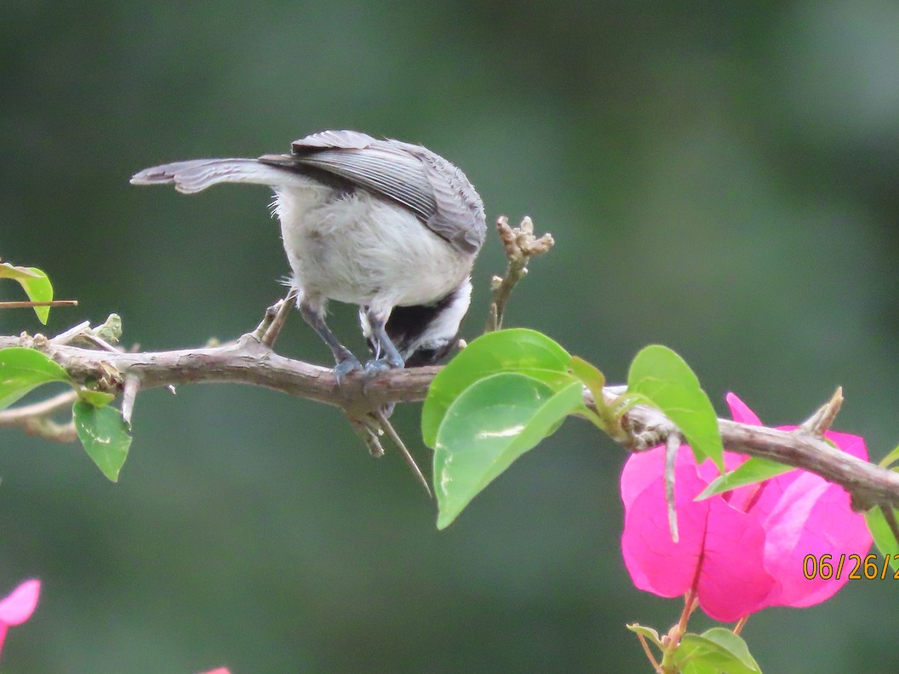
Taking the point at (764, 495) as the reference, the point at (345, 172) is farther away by 200 mm.
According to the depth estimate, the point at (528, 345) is 412 mm from the camera.
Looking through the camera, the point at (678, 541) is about 450 mm away.
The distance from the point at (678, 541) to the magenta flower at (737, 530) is 15 mm.
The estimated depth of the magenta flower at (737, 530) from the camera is 449 mm.
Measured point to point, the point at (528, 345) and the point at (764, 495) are 91 mm apart.
